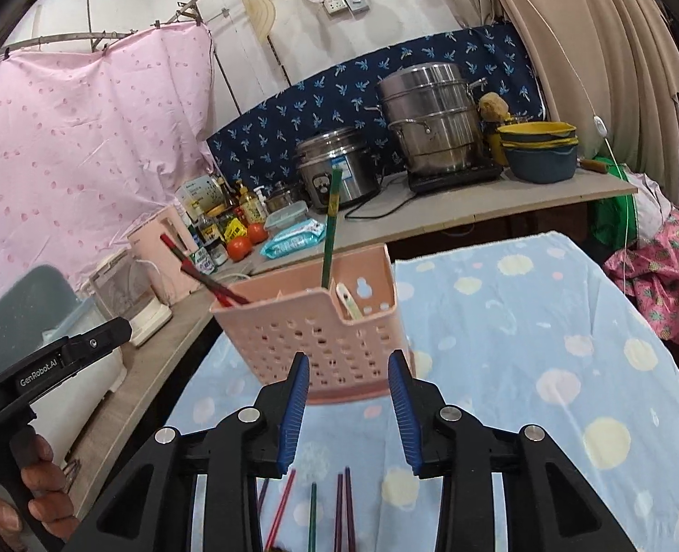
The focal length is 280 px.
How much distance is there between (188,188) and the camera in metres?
1.073

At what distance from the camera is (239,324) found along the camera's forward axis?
0.887ft

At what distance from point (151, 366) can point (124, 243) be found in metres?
0.529

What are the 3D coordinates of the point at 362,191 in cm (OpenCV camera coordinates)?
(7.5, -27.9, 91.7)

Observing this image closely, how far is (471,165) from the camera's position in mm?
714

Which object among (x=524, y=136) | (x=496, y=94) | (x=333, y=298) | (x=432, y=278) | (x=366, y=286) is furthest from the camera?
(x=496, y=94)

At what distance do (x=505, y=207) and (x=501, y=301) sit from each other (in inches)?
11.73

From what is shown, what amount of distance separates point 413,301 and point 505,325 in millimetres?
145

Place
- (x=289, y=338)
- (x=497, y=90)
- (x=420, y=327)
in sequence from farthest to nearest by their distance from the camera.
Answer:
(x=497, y=90) > (x=420, y=327) > (x=289, y=338)

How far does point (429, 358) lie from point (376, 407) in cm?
8.5

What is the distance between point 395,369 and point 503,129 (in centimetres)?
82.6

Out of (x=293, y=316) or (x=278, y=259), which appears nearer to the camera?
(x=293, y=316)

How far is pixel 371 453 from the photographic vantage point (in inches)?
9.12

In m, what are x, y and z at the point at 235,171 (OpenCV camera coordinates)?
(-0.498, -0.505, 1.246)

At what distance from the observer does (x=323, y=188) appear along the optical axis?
889mm

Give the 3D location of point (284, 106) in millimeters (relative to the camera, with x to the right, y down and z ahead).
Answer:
(-233, -713, 1030)

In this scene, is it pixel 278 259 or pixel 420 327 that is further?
pixel 278 259

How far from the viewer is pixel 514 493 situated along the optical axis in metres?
0.048

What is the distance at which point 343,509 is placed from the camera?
0.616 feet

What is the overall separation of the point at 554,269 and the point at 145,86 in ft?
4.716

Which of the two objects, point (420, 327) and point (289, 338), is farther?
point (420, 327)

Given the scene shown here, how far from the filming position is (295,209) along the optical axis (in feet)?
2.992

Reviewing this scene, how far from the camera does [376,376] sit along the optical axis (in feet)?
0.928
